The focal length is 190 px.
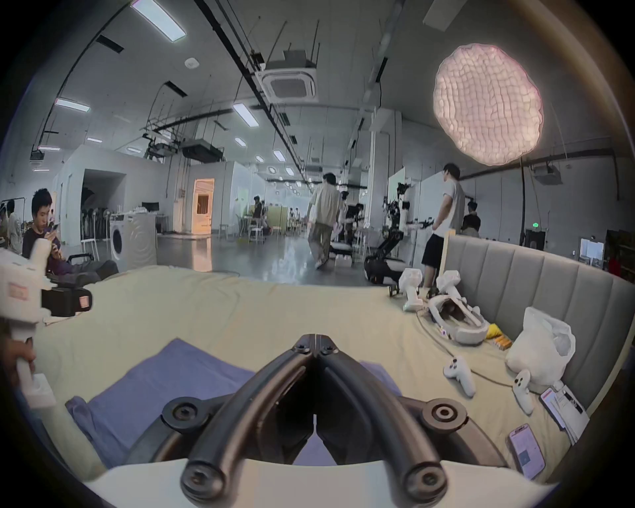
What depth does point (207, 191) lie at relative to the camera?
20.941 feet

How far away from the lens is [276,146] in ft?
21.321

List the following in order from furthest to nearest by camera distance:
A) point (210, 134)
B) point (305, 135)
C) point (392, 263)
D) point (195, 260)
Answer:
point (305, 135), point (210, 134), point (195, 260), point (392, 263)

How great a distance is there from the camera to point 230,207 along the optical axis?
6.311 meters

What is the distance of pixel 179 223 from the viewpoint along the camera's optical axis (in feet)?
19.484

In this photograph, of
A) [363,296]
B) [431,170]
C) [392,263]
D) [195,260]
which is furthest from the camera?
[431,170]

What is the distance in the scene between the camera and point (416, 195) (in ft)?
10.449

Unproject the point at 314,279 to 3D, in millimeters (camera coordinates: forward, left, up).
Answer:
(2647, 53, -364)

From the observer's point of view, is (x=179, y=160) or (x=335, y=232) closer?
(x=335, y=232)

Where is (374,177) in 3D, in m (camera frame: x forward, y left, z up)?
(5.519, -1.829, 2.471)

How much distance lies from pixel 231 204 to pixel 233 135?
279.1 cm

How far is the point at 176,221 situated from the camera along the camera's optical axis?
5.789m

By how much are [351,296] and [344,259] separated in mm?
2651

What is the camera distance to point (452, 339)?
1.646 ft

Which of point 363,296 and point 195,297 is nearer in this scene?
point 195,297

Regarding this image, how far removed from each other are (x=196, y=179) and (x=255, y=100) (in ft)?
13.956

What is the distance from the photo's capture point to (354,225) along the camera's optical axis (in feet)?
14.165

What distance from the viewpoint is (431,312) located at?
643 mm

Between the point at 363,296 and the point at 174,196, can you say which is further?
the point at 174,196

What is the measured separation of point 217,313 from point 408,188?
3.076 meters

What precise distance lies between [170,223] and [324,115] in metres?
6.849

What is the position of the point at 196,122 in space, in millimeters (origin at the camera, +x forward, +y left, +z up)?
(4976, 4569, 4973)

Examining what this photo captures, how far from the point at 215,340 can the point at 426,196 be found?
11.134ft
